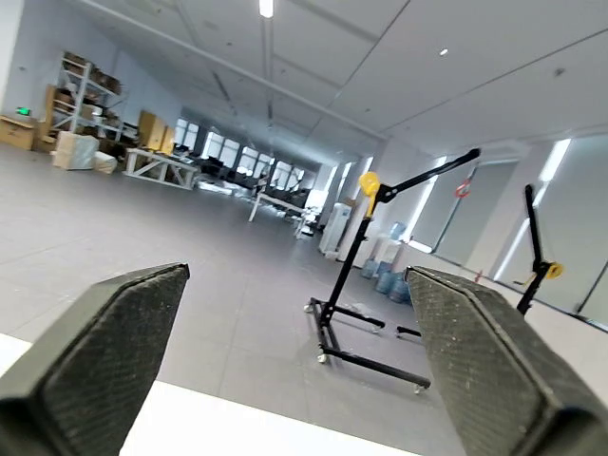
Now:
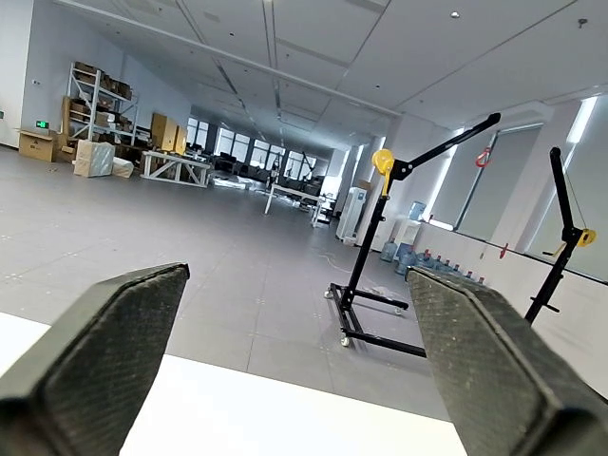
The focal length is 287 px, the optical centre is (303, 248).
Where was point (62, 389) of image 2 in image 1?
on the gripper
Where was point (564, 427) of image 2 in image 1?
on the gripper
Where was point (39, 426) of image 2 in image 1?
on the gripper
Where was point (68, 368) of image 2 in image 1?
on the gripper
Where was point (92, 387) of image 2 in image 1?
on the gripper
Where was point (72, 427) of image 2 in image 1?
on the gripper
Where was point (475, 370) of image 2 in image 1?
on the gripper
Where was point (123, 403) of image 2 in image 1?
on the gripper
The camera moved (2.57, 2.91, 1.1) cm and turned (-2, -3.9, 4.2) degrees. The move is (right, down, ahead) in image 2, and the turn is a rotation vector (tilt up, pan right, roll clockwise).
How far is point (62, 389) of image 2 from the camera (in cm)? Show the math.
Same point in image 1: it moves with the camera, so can't triangulate
Depth by eye ≈ 5.3 cm
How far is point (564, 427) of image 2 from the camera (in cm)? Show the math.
Same point in image 1: it moves with the camera, so can't triangulate
Depth by eye ≈ 4.9 cm
